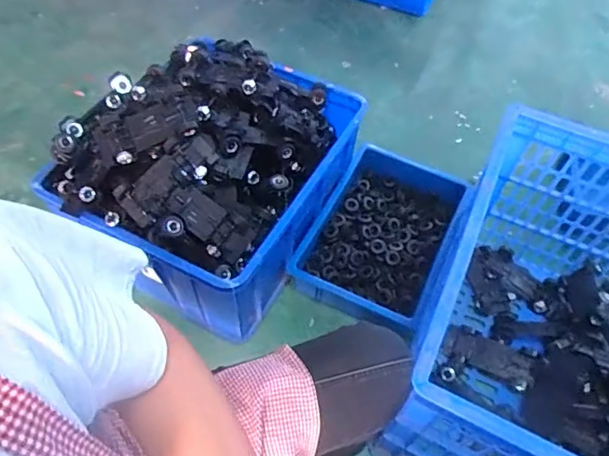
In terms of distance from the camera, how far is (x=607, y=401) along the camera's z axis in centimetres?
89.9

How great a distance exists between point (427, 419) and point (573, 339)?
1.444 feet

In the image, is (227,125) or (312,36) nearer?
(227,125)

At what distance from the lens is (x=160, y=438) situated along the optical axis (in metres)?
0.39

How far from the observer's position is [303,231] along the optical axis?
110.2cm

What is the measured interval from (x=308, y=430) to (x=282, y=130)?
59.0cm

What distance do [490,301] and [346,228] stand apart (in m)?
0.37

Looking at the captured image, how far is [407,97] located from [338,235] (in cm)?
64.5

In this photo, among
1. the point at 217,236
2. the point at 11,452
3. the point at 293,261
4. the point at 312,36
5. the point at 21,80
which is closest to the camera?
the point at 11,452

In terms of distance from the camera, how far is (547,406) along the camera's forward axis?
0.97 meters

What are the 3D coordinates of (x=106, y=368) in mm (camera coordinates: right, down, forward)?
(-121, 86, 300)

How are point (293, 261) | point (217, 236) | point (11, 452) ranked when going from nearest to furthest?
point (11, 452) → point (217, 236) → point (293, 261)

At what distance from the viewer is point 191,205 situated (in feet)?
2.86

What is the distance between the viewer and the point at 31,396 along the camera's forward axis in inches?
8.95

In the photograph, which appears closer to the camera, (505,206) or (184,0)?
(505,206)

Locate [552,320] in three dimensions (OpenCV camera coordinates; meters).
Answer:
(0.560, 0.210, 1.108)

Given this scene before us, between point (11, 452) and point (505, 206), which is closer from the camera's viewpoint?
point (11, 452)

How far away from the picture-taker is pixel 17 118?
4.695ft

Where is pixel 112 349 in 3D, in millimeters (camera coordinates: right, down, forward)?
(-120, 76, 306)

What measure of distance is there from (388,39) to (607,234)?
1.00 meters

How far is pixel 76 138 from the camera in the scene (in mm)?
904

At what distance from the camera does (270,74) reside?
0.96 meters

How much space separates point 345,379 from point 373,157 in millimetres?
799
